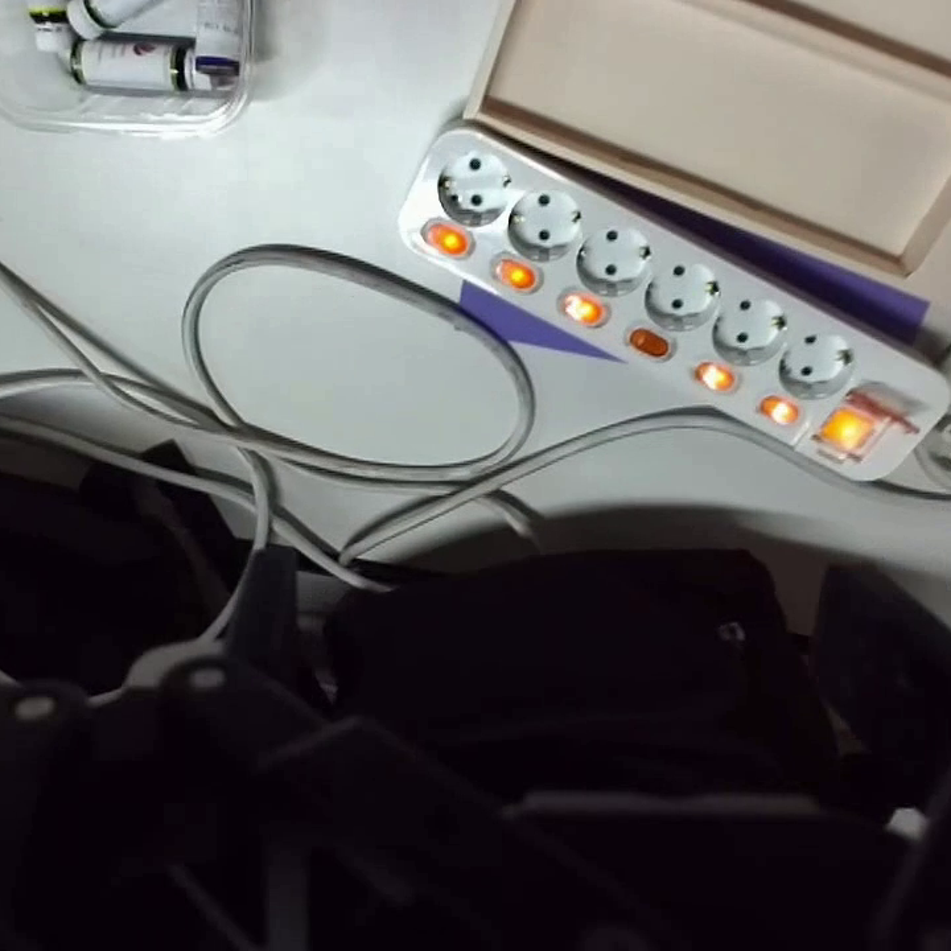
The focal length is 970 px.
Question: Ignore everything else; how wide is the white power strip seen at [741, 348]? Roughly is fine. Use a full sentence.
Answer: The estimated width of the white power strip seen at [741, 348] is 7 centimetres.

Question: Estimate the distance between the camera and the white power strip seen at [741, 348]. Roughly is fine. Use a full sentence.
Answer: The white power strip seen at [741, 348] appears at a camera distance of 54 centimetres.

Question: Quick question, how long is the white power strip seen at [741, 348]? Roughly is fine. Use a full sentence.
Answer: Physically, the white power strip seen at [741, 348] is about 31 centimetres in length.

